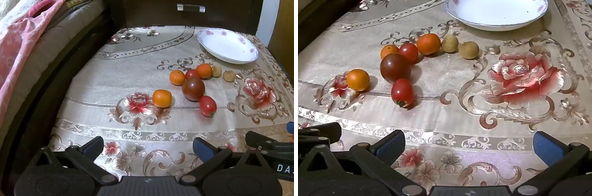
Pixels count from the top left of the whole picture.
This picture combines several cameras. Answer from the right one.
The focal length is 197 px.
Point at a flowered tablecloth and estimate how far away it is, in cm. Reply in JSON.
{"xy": [524, 115], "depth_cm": 20.3}
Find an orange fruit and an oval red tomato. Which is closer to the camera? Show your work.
Orange fruit: pixel (429, 44), depth ≈ 25.9 cm
Oval red tomato: pixel (402, 92), depth ≈ 20.9 cm
Compare the depths: 20.9 < 25.9
Closer: oval red tomato
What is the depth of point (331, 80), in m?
0.253
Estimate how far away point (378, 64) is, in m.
0.271
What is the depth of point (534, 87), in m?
0.226
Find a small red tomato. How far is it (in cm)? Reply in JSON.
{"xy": [409, 52], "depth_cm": 25.9}
